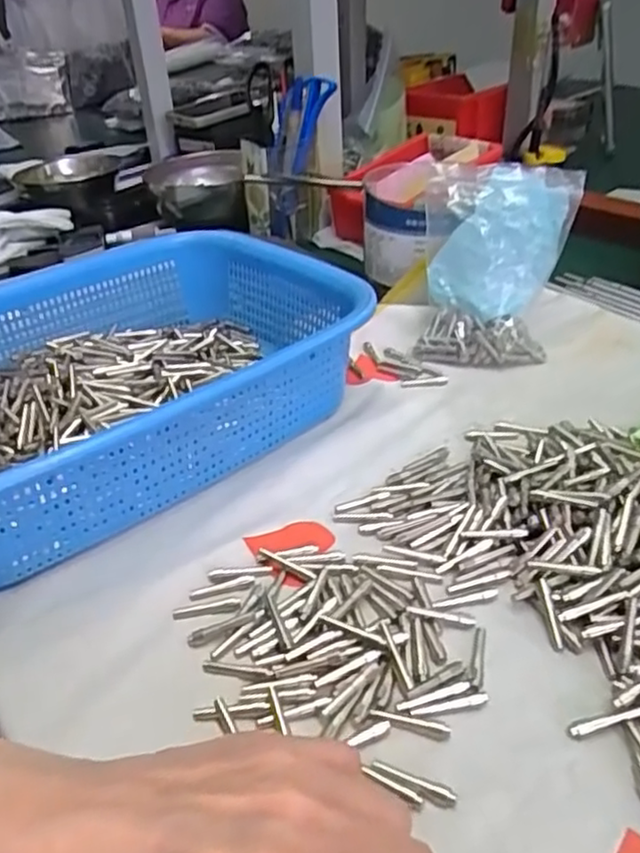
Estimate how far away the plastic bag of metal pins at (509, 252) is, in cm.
45.2
